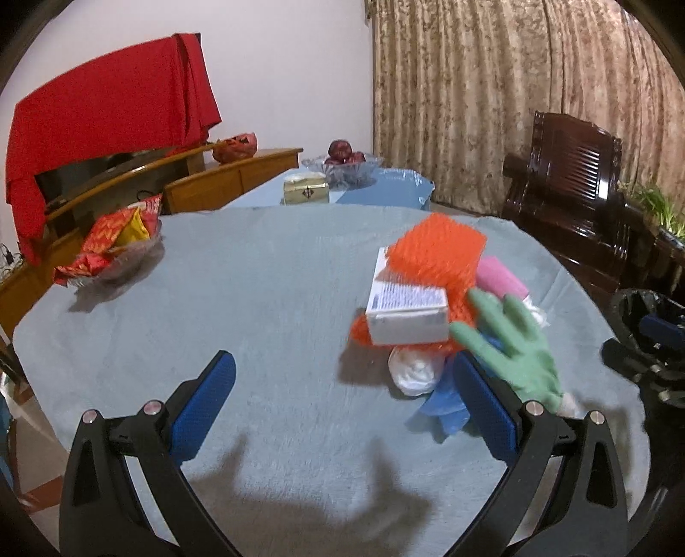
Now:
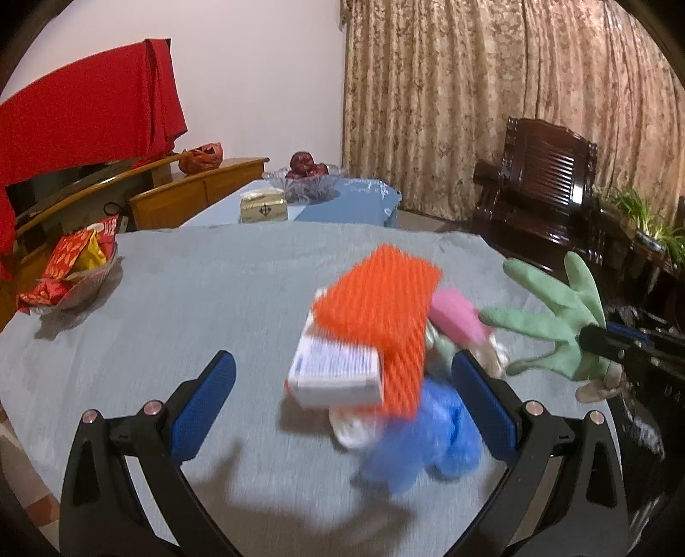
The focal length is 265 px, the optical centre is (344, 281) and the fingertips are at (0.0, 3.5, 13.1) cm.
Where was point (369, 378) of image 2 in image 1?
[441, 308]
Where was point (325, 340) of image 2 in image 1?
[396, 283]
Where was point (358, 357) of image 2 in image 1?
[428, 294]
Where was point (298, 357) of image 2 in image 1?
[373, 296]
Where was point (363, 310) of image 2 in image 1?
[430, 255]
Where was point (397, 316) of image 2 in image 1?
[459, 262]
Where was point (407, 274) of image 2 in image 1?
[459, 234]
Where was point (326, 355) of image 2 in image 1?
[400, 293]
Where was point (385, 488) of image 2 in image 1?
[439, 430]
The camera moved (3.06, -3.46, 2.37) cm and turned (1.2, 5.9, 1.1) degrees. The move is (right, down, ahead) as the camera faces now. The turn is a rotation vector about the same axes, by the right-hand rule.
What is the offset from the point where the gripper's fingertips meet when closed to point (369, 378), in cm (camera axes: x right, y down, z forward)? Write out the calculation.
In image 1: (441, 308)
Lens distortion: small
Without the rotation = (441, 308) rotated by (-1.2, -5.9, -1.1) degrees = (412, 311)
Parallax in y = 311 - 378 = -67 px
Pixels from centre = 311 - 281 = 30 px
Depth = (focal length * move down - pixels from centre * move ahead) / parallax = (265 * (-3.46) - 30 * 2.37) / (-67) = (-916.9 - 71.1) / (-67) = -988 / (-67) = 14.7 cm
Right of the camera ~ 1.5 cm
Down from the camera ~ 5.7 cm
From the fingertips = (right, down, depth) - fingertips = (1.5, 5.7, 14.7) - (0.0, 3.5, 13.1) = (1.5, 2.2, 1.6) cm
Between the fingers? no
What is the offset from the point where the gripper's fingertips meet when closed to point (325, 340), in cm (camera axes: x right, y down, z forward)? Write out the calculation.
In image 1: (396, 283)
Lens distortion: small
Without the rotation = (396, 283) rotated by (-1.2, -5.9, -1.1) degrees = (368, 288)
Parallax in y = 288 - 340 = -52 px
Pixels from centre = 288 - 281 = 7 px
Depth = (focal length * move down - pixels from centre * move ahead) / parallax = (265 * (-3.46) - 7 * 2.37) / (-52) = (-916.9 - 16.59) / (-52) = -933.49 / (-52) = 18.0 cm
Right of the camera = (x - centre x) * depth / focal length = (325 - 344) * 18.0 / 265 = -1.3 cm
Down from the camera = (y - centre y) * depth / focal length = (340 - 281) * 18.0 / 265 = 4.0 cm
From the fingertips = (right, down, depth) - fingertips = (-1.3, 4.0, 18.0) - (0.0, 3.5, 13.1) = (-1.3, 0.5, 4.9) cm
Between the fingers? no
